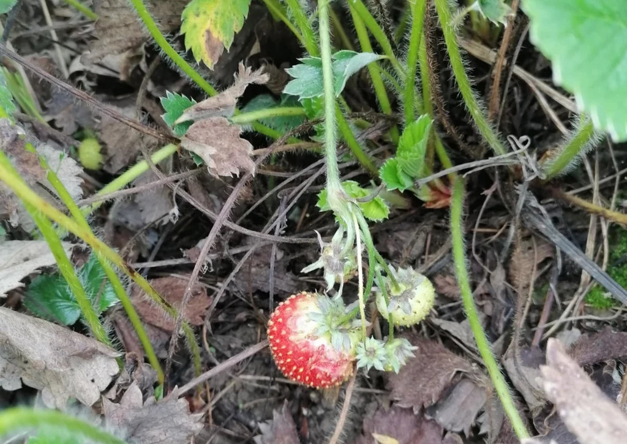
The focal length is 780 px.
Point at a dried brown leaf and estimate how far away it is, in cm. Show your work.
Pixel: (427, 373)
Opposite edges: (392, 397), (456, 354)
Apparent span = sqrt((456 - 392)^2 + (397 - 354)^2) = 77 px
Actual span ≈ 2.5 cm
Depth = focal length * actual span / apparent span = 780 * 2.5 / 77 = 25.3 cm
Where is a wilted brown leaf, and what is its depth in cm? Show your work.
Pixel: (225, 97)
Opposite edges: (175, 122), (262, 71)
Apparent span = sqrt((262 - 175)^2 + (122 - 71)^2) = 101 px
Actual span ≈ 3.0 cm
Depth = focal length * actual span / apparent span = 780 * 3.0 / 101 = 23.2 cm
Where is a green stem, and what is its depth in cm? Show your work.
Pixel: (108, 272)
Opposite edges: (32, 150), (162, 381)
Apparent span = sqrt((162 - 32)^2 + (381 - 150)^2) = 265 px
Actual span ≈ 7.9 cm
Depth = focal length * actual span / apparent span = 780 * 7.9 / 265 = 23.3 cm
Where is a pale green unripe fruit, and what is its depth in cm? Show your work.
Pixel: (407, 297)
Opposite edges: (386, 318), (427, 278)
Apparent span = sqrt((427 - 386)^2 + (318 - 278)^2) = 57 px
Actual span ≈ 1.7 cm
Depth = focal length * actual span / apparent span = 780 * 1.7 / 57 = 23.3 cm
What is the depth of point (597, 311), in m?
0.251
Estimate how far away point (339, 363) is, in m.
0.226
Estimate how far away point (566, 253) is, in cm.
24.7
